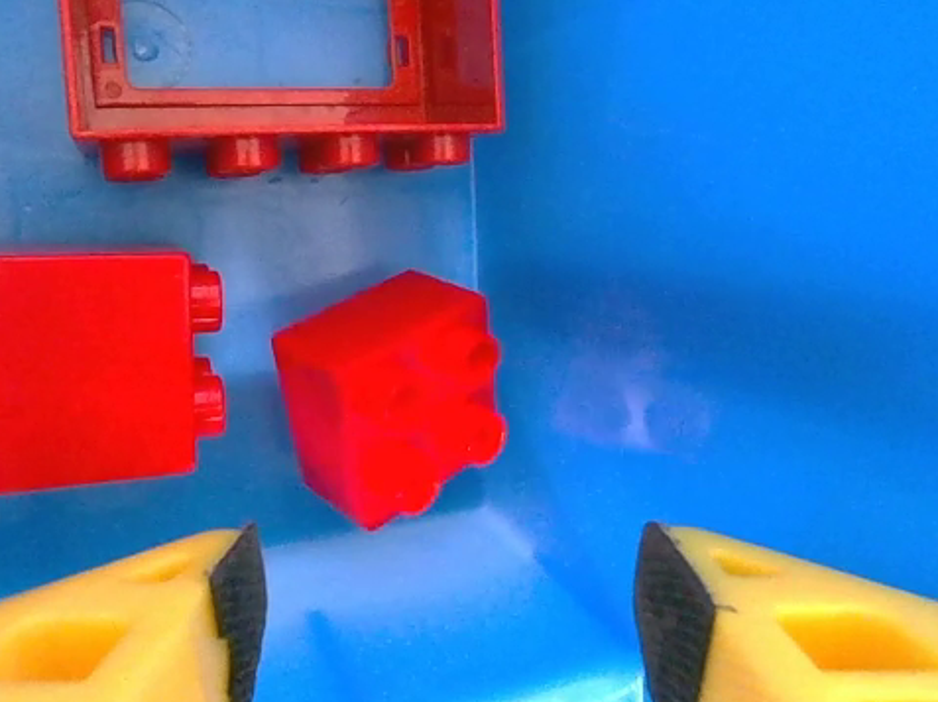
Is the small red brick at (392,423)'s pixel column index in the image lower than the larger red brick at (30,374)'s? no
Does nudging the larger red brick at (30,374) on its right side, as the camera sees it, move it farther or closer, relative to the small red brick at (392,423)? farther
